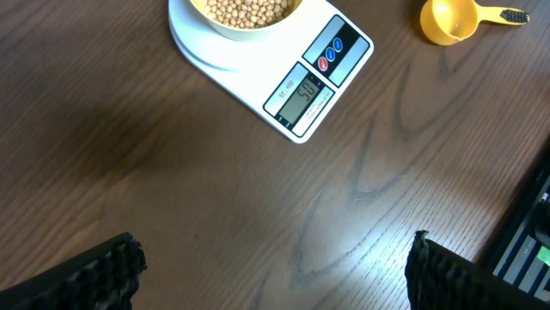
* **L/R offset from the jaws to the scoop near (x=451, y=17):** Right by 0.212 m
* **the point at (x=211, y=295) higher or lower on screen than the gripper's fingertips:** Lower
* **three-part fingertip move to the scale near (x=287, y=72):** Right by 0.011 m, up by 0.018 m, forward by 0.245 m
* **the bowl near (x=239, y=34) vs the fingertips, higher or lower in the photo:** Higher
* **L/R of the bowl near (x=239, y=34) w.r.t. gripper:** Left
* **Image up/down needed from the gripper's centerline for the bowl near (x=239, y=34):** Up
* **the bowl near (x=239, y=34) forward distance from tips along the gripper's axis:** 0.212 m
